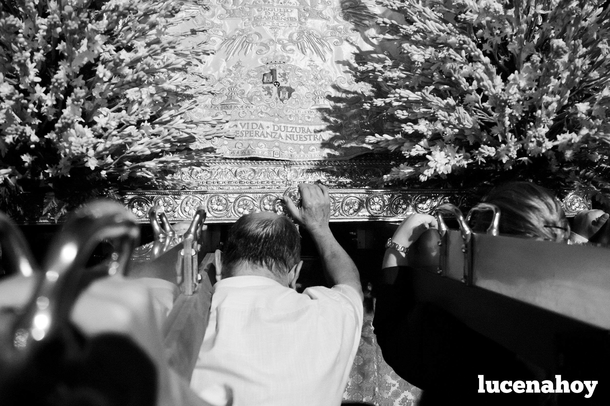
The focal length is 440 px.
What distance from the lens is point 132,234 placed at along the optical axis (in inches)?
16.5

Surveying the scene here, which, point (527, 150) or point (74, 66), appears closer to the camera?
point (74, 66)

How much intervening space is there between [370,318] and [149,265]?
37.0 inches

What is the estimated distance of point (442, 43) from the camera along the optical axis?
1363 mm

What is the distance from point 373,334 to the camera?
158 cm

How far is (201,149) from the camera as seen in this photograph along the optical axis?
142 centimetres

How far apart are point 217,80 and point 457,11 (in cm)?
81

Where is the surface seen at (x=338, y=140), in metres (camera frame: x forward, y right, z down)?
(1.50, 0.12, -0.21)

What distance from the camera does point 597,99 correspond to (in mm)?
1271

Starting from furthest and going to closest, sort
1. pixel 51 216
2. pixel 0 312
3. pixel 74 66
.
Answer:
1. pixel 51 216
2. pixel 74 66
3. pixel 0 312

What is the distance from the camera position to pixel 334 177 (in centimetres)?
147

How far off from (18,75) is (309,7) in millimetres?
963

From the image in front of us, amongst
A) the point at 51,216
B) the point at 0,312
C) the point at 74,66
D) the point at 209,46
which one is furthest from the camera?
the point at 209,46

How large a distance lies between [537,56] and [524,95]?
116 mm

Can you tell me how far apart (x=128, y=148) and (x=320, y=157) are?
2.01ft

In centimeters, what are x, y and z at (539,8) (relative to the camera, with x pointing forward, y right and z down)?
(123, 66, -55)

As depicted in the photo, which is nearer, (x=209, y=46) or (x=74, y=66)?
(x=74, y=66)

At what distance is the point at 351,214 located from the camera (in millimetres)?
1450

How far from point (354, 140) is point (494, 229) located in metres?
0.60

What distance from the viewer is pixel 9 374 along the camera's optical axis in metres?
0.33

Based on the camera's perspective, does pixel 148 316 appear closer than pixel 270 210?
Yes

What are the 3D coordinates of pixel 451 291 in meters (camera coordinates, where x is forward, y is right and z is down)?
(1.16, 0.39, 0.24)

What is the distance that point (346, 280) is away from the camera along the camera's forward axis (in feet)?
4.16
